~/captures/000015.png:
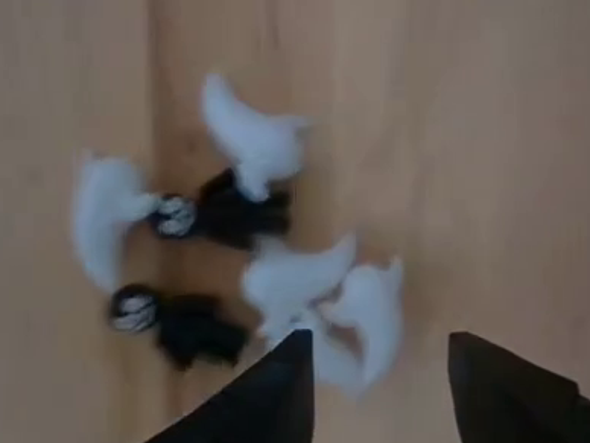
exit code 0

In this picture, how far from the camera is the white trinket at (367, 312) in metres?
0.133 metres
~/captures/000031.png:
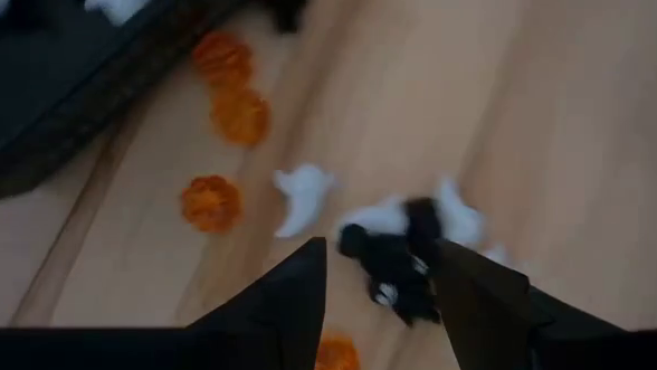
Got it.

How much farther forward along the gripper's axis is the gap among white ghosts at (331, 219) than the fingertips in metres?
0.047 metres
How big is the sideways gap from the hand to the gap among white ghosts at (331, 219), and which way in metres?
left: 0.020 metres
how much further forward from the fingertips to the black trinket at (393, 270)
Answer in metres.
0.033 metres
